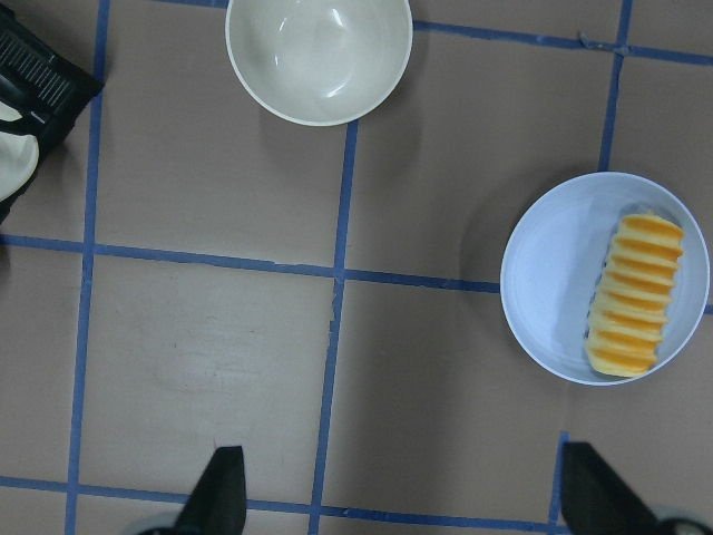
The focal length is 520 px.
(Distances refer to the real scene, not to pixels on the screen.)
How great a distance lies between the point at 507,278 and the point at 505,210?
6.6 cm

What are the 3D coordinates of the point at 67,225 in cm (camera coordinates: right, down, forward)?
(-27.7, -4.2, 48.9)

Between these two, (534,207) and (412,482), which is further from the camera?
(412,482)

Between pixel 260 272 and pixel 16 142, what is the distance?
0.791ft

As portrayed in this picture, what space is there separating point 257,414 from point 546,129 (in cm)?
39.2

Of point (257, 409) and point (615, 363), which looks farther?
point (257, 409)

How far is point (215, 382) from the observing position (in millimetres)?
505

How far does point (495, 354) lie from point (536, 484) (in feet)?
0.46

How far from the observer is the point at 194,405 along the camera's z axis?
50.6cm

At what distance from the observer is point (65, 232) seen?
1.606 feet

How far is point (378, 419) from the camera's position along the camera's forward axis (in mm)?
511

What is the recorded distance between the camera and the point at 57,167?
48.4 cm

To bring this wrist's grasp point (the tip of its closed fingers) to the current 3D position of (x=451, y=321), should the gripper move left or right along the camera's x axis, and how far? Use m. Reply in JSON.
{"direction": "right", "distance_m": 0.078}

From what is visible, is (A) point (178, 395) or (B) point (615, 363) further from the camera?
(A) point (178, 395)

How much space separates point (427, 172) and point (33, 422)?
453mm

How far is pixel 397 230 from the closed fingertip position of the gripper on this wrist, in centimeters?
35.1

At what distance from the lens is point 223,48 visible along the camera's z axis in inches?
18.87

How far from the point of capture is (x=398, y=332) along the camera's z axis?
1.657 ft

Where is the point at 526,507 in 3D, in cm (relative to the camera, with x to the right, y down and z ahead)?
(16.9, 24.1, 52.3)

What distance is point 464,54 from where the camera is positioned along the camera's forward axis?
1.591 feet

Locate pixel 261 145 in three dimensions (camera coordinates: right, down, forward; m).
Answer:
(-0.093, -0.117, 0.488)

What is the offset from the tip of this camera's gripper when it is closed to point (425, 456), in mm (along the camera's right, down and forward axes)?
(53, 129, 355)

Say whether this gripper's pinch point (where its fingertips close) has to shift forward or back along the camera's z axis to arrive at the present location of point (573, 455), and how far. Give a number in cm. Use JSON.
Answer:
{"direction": "back", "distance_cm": 2.3}

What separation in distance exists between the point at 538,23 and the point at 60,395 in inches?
22.79

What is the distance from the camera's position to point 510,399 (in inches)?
20.21
